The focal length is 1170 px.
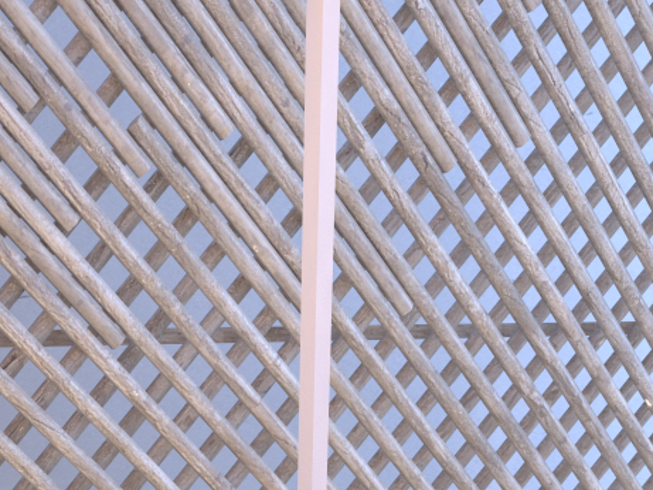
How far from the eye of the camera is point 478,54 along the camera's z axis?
2.63 meters

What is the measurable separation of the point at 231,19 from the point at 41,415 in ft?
2.39

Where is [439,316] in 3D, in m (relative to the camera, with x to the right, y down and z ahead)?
(0.23, 0.14, 2.58)

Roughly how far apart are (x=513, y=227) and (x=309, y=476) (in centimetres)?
213

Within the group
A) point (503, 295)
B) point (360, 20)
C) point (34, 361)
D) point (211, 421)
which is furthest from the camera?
point (503, 295)

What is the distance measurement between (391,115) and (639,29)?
0.62 m

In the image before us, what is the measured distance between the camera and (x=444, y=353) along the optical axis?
3.91 meters

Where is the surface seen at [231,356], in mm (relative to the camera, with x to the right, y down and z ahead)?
(-178, 191, 2412)

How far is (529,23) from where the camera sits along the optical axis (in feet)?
8.82

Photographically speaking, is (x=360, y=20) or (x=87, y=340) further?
(x=360, y=20)

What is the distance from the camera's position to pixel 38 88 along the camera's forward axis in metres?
2.19

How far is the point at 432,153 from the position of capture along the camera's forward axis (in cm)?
259

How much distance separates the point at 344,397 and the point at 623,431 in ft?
2.69

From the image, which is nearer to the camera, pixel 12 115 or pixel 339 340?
pixel 12 115

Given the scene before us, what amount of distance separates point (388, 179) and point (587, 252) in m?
0.57

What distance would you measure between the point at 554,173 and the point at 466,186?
186 millimetres

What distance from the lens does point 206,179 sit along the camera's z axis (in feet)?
7.65

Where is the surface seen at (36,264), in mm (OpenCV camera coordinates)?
(-493, 20, 2170)

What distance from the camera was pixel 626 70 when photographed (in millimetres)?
2821

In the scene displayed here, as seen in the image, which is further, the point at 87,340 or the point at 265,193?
the point at 265,193

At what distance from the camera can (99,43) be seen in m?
2.25

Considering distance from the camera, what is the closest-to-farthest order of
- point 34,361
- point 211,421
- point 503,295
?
point 34,361 < point 211,421 < point 503,295

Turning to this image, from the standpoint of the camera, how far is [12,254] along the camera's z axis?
2.14m
